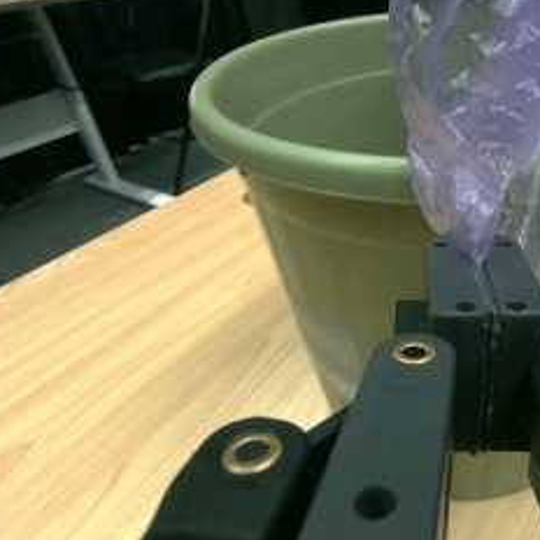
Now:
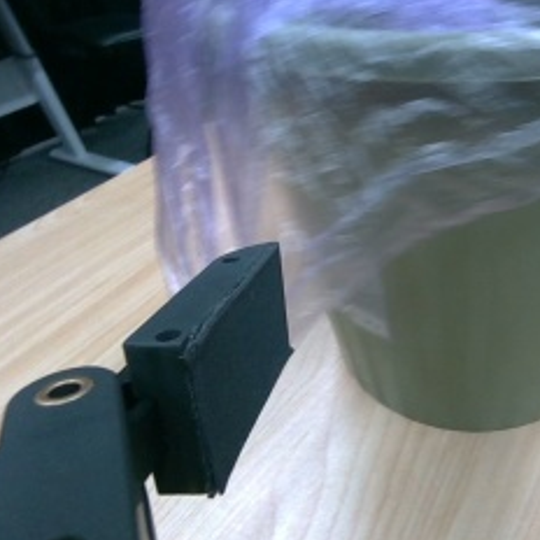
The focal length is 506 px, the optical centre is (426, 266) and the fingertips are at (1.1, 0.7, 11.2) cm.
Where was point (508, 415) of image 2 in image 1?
[485, 488]
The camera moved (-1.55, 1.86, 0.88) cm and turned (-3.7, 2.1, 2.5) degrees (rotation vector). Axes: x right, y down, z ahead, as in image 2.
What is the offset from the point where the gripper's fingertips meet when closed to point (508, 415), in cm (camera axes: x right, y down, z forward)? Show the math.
Same point in image 1: (485, 488)
Lens distortion: small
Without the rotation = (485, 488) rotated by (3.7, -2.1, -2.5) degrees = (474, 447)
Disparity in x = 474 - 508 = -34 px
Pixels from centre = 474 - 426 = 48 px
Depth = (focal length * move right - pixels from centre * move ahead) / disparity = (506 * (-1.55) - 48 * 0.88) / (-34) = (-784.3 - 42.24) / (-34) = -826.54 / (-34) = 24.3 cm
Right of the camera = (x - centre x) * depth / focal length = (508 - 426) * 24.3 / 506 = 3.9 cm
Down from the camera = (y - centre y) * depth / focal length = (415 - 266) * 24.3 / 506 = 7.2 cm
Offset = (right, down, depth) - fingertips = (3.9, 7.2, 24.3) - (1.1, 0.7, 11.2) = (2.8, 6.5, 13.1) cm
Between the fingers? no
